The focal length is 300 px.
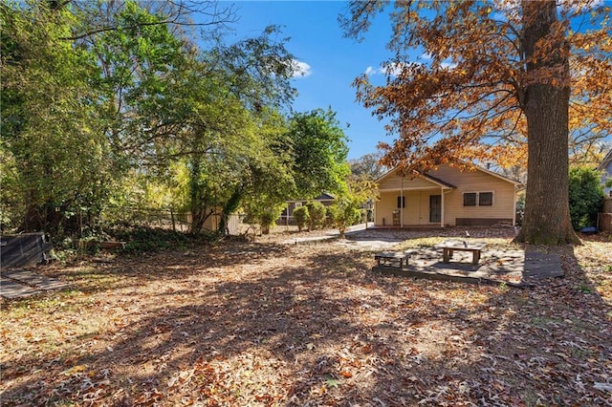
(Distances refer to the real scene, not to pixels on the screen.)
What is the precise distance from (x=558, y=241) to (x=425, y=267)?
472 centimetres

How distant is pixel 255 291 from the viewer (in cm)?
524

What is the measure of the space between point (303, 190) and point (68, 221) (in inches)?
302

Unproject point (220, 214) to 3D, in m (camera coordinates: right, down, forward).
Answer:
(-3.81, 0.49, 13.50)

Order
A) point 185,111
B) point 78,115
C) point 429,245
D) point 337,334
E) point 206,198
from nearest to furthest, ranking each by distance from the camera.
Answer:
point 337,334
point 78,115
point 185,111
point 429,245
point 206,198

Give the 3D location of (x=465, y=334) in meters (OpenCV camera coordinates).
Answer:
(1.74, 1.44, 3.32)

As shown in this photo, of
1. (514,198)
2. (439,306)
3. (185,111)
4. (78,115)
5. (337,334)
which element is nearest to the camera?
(337,334)

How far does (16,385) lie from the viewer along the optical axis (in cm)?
254

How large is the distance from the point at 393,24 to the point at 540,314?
8.40 m

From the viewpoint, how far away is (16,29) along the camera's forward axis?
4621mm

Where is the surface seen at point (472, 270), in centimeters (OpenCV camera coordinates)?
(325, 131, 591)

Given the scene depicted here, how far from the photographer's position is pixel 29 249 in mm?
6934

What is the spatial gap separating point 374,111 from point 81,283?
8.60 meters

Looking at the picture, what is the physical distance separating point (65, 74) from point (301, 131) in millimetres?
7822

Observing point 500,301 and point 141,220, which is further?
point 141,220

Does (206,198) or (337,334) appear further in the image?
(206,198)

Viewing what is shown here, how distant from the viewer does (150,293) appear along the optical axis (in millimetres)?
5172

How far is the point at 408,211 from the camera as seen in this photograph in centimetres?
1972

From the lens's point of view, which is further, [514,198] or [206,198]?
[514,198]

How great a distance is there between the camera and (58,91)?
5.26m

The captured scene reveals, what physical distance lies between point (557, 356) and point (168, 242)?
10.5 meters

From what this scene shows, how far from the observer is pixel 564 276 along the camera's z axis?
540 centimetres

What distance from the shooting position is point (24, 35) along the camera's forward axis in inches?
185
